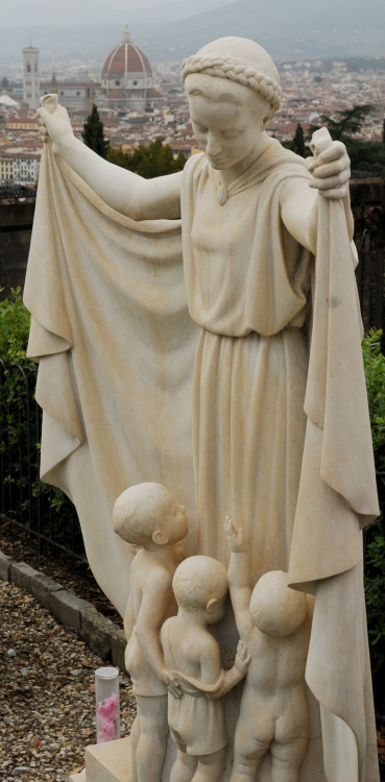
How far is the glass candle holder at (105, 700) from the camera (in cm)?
457.8
